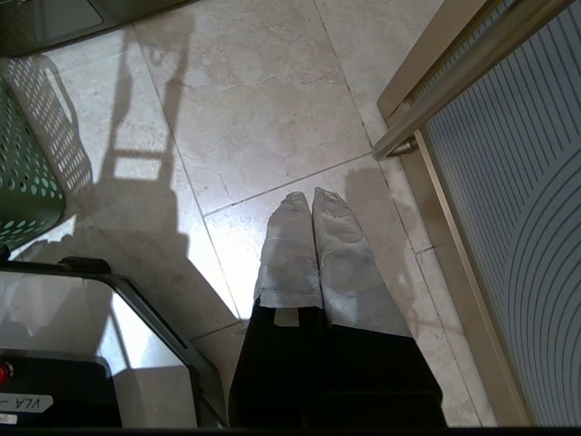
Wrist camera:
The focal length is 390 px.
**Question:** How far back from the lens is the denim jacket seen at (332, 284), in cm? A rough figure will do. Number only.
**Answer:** not in frame

**Question:** I want to know how far the floor seen at (252, 108) is from the camera. I need it in cm. A rough figure will do. Number only.
**Answer:** 70

